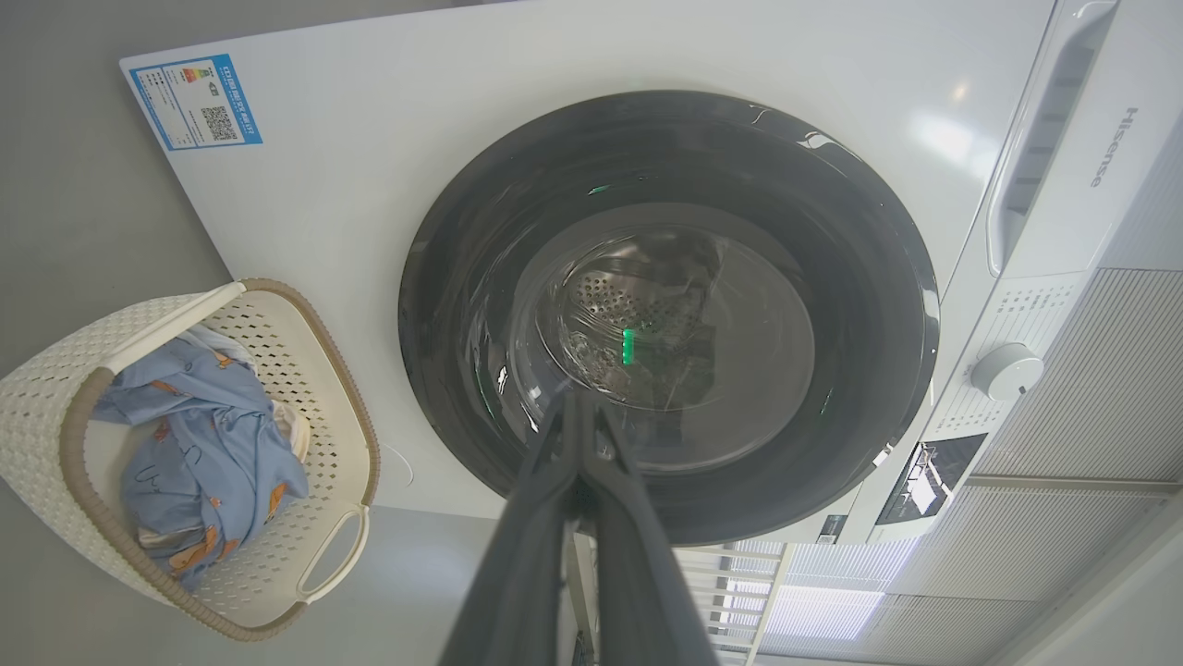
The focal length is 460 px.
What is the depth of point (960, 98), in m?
0.29
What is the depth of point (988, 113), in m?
0.30
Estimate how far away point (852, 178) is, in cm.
30.0
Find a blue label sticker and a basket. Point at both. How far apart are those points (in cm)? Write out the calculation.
Blue label sticker: at (190, 89), depth ≈ 34.1 cm
Basket: at (240, 581), depth ≈ 40.7 cm
Difference across the image ≈ 42.1 cm
Depth difference = 40.7 − 34.1 = 6.6 cm
Straight-line distance = √(difference across the image² + depth difference²) = √(42.1² + 6.6²) = 42.6 cm
